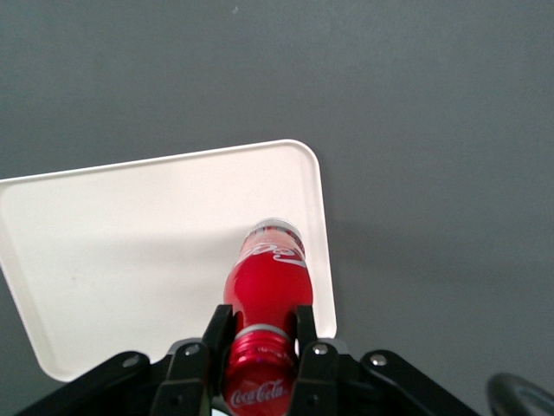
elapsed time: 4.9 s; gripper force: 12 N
- What's the straight distance from the bottle at (x=265, y=274) over to pixel (x=183, y=359)? I need it in inches. No need to be exact.
= 3
- What distance is pixel (x=260, y=31) from the camera at? I need it in inches. No need to be exact.
= 13
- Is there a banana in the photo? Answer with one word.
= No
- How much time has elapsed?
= 4.9 s
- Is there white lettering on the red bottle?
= Yes, there is.
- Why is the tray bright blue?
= It isn't blue; it's white.
